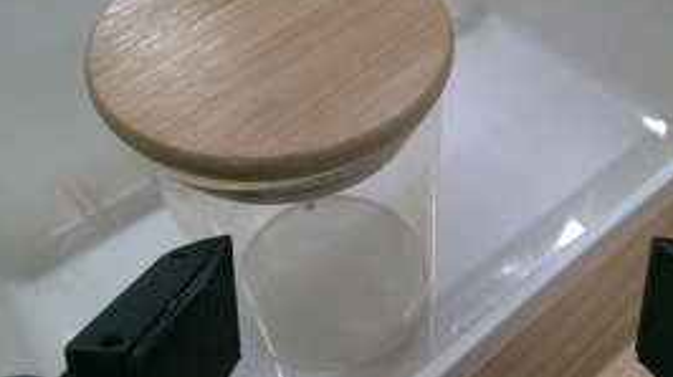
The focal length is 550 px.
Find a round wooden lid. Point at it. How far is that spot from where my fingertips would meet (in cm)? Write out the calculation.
Where the fingertips would meet: at (436, 272), depth ~ 11.4 cm
Round wooden lid: at (269, 64), depth ~ 9.6 cm
Ahead = object depth - fingertip depth = 9.6 - 11.4 = -1.8 cm
Right of the fingertips ~ -3.1 cm
Down from the fingertips ~ -3.7 cm
Total distance = sqrt(ahead**2 + right**2 + down**2) = sqrt((-1.8)**2 + (-3.1)**2 + (-3.7)**2) = 5.2 cm
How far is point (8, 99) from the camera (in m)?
0.157
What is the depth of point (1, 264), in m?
0.170
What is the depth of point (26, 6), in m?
0.149
